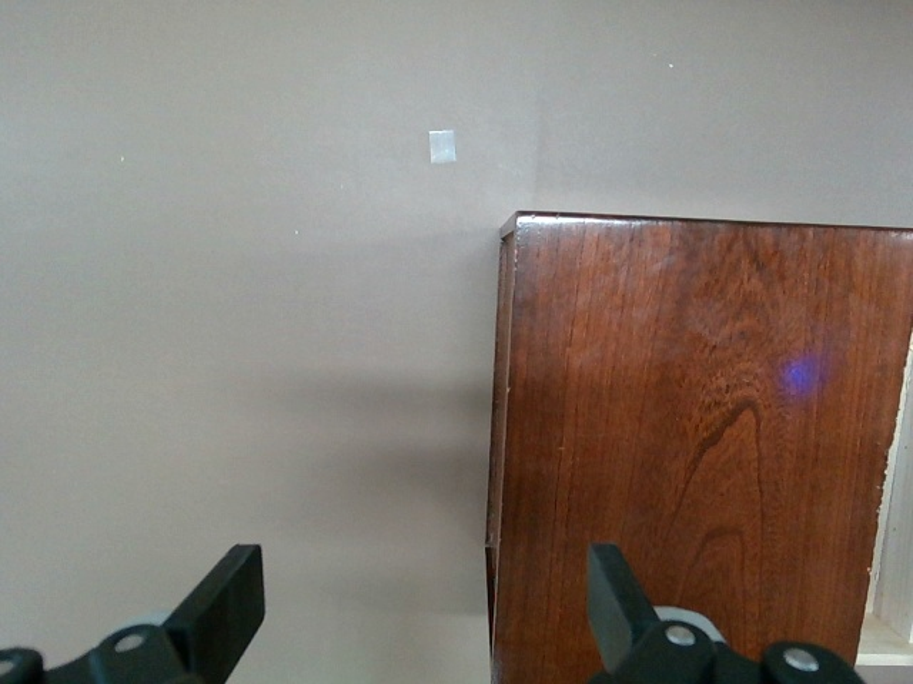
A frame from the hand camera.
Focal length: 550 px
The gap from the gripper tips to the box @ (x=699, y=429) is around 257 millimetres.
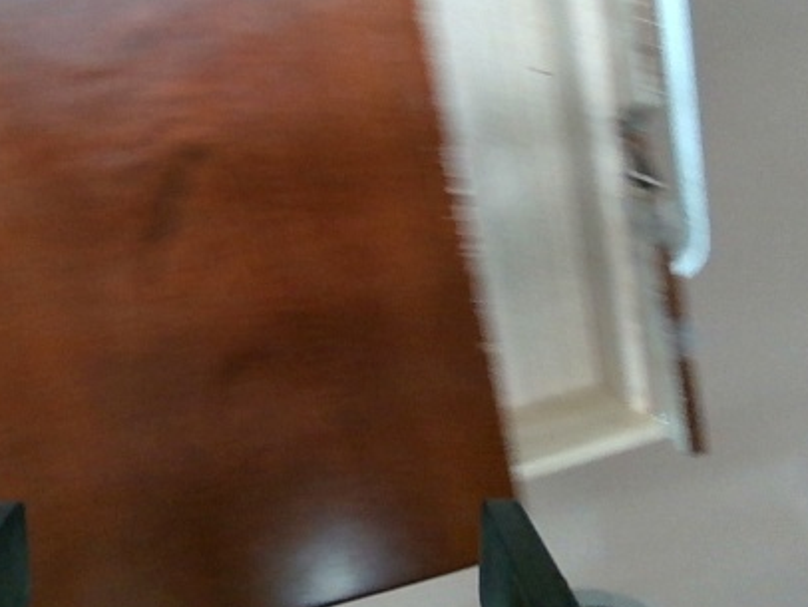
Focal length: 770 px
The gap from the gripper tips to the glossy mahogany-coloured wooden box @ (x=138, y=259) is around 160 millimetres.
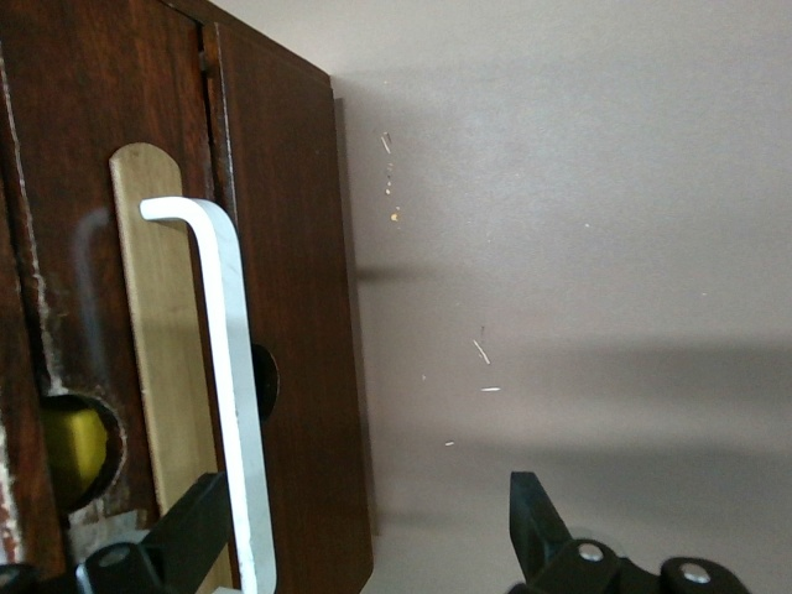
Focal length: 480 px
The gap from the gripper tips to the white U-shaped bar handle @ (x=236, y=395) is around 55 millimetres.
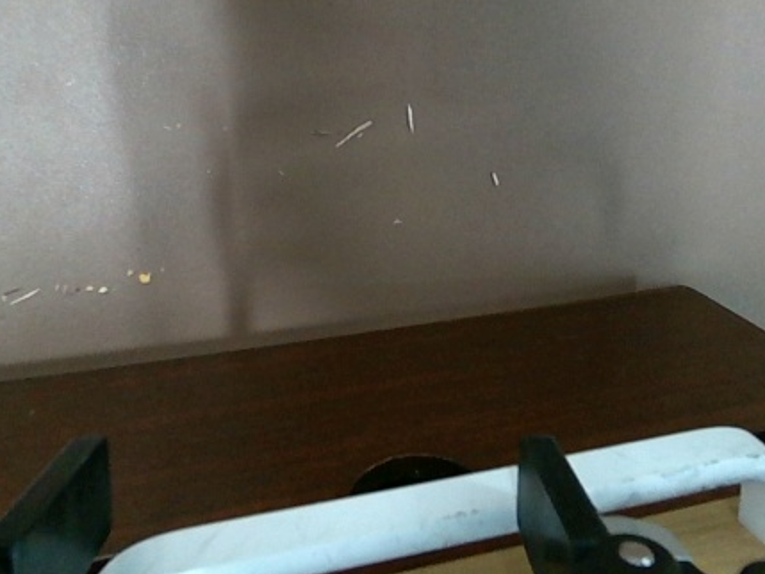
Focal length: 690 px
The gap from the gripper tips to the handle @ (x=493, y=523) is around 44 millimetres.
